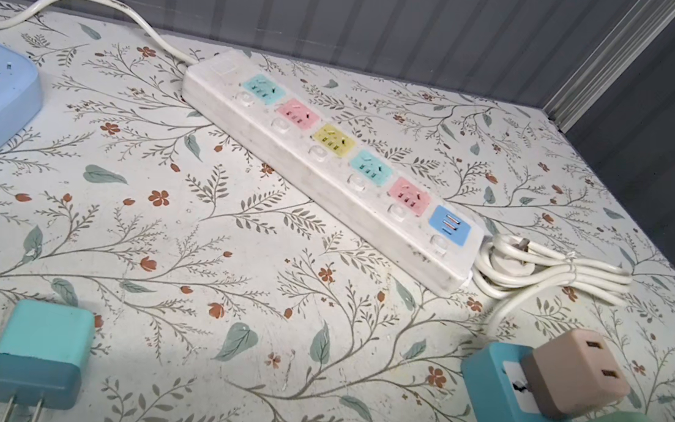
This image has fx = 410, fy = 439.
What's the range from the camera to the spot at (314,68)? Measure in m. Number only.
0.541

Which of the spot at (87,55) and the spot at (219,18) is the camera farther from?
spot at (219,18)

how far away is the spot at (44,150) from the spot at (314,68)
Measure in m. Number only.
0.338

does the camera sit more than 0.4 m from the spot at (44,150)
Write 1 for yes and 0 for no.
0

